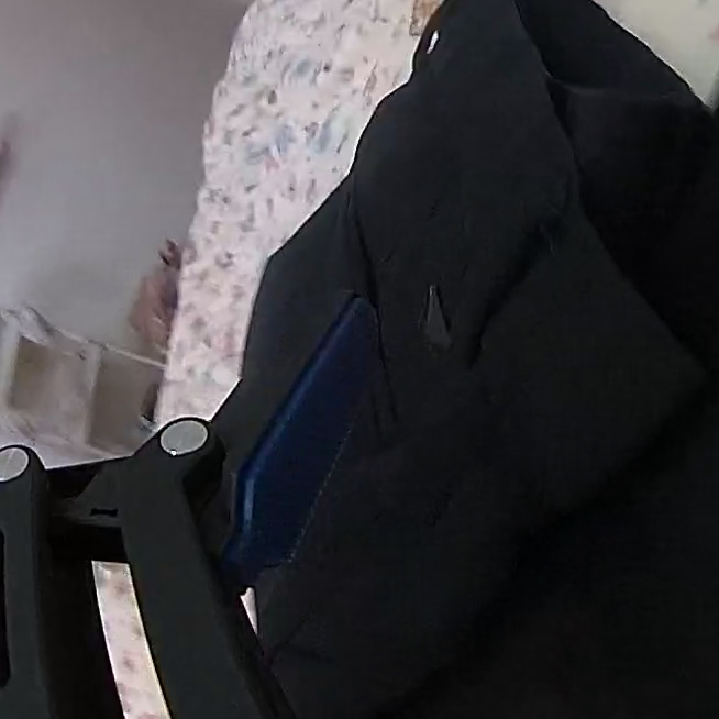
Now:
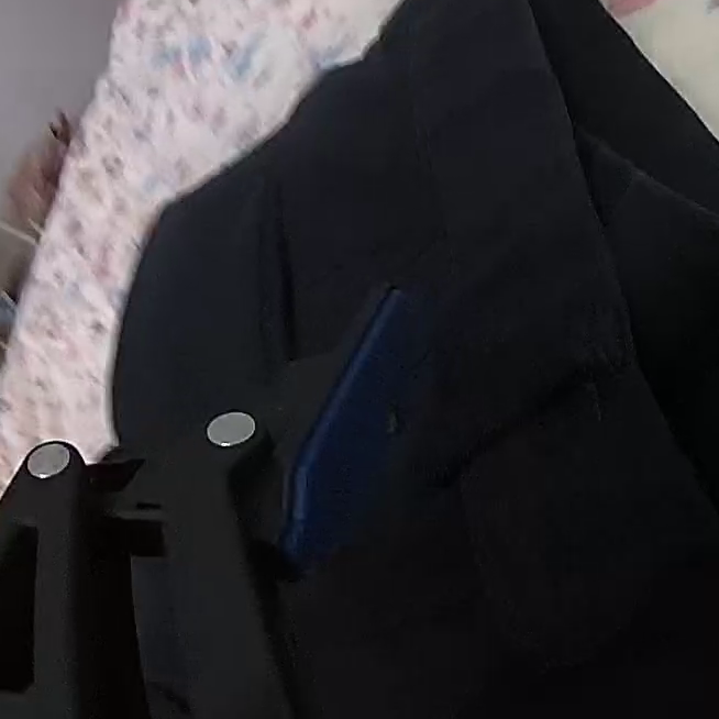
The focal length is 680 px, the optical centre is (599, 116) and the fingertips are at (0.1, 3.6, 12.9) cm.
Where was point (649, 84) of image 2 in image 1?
[616, 39]
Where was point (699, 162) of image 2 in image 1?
[646, 78]
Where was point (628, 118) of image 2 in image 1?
[599, 62]
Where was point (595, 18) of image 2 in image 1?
[578, 4]
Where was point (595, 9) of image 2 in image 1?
out of view
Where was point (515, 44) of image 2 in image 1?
[509, 30]
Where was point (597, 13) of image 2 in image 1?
[580, 1]
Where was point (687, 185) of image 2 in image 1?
[623, 86]
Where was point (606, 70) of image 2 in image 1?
[581, 33]
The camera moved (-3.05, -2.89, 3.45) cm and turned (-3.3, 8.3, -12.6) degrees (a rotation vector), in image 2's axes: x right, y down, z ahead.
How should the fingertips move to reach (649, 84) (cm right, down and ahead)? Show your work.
In image 1: (616, 39)
Lens distortion: small
Corrected for the turn = (616, 39) rotated by (3.3, -8.3, 12.6) degrees = (539, -6)
Parallax in x = 539 − 649 = -110 px
Pixels from centre = 539 − 599 = -60 px
Depth = (focal length × move right − pixels from centre × move ahead) ÷ parallax = (680 × (-3.05) − (-60) × 3.45) ÷ (-110) = (-2074 − (-207)) ÷ (-110) = -1867 ÷ (-110) = 17.0 cm
Right of the camera = (x − centre x) × depth ÷ focal length = (649 − 599) × 17.0 ÷ 680 = 1.2 cm
Down from the camera = (y − centre y) × depth ÷ focal length = (84 − 116) × 17.0 ÷ 680 = -0.8 cm
Offset = (right, down, depth) − fingertips = (1.2, -0.8, 17.0) − (0.1, 3.6, 12.9) = (1.1, -4.4, 4.1) cm
Between the fingers? no
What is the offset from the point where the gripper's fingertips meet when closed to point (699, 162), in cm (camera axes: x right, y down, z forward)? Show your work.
In image 1: (646, 78)
Lens distortion: small
Corrected for the turn = (646, 78) rotated by (3.3, -8.3, 12.6) degrees = (560, 39)
Parallax in x = 560 − 699 = -139 px
Pixels from centre = 560 − 599 = -39 px
Depth = (focal length × move right − pixels from centre × move ahead) ÷ parallax = (680 × (-3.05) − (-39) × 3.45) ÷ (-139) = (-2074 − (-134.55)) ÷ (-139) = -1939.45 ÷ (-139) = 14.0 cm
Right of the camera = (x − centre x) × depth ÷ focal length = (699 − 599) × 14.0 ÷ 680 = 2.1 cm
Down from the camera = (y − centre y) × depth ÷ focal length = (162 − 116) × 14.0 ÷ 680 = 0.9 cm
Offset = (right, down, depth) − fingertips = (2.1, 0.9, 14.0) − (0.1, 3.6, 12.9) = (2.0, -2.7, 1.1) cm
Between the fingers? no
